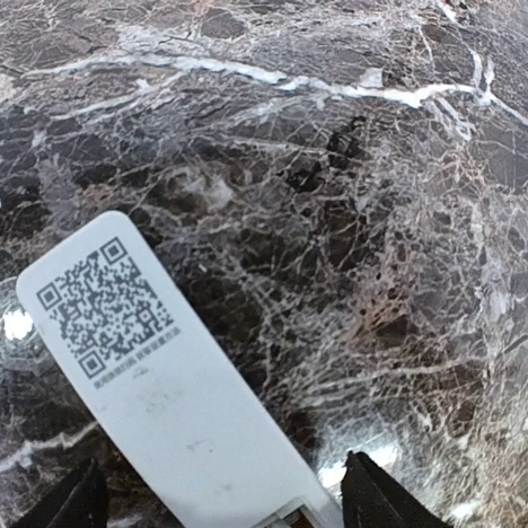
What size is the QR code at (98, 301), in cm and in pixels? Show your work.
Physical size ≈ 2.5 cm
Edge pixels: (73, 265), (133, 351)
Size in the image = sqrt((133 - 73)^2 + (351 - 265)^2) = 105 px
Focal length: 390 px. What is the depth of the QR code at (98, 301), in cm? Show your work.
Depth = focal length * physical size / size in the image = 390 * 2.5 / 105 = 9.3 cm
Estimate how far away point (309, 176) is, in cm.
11.8
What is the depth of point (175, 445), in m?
0.086
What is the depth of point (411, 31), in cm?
12.9
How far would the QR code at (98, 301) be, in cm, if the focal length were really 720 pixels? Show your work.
Depth = focal length * physical size / size in the image = 720 * 2.5 / 105 = 17.1 cm
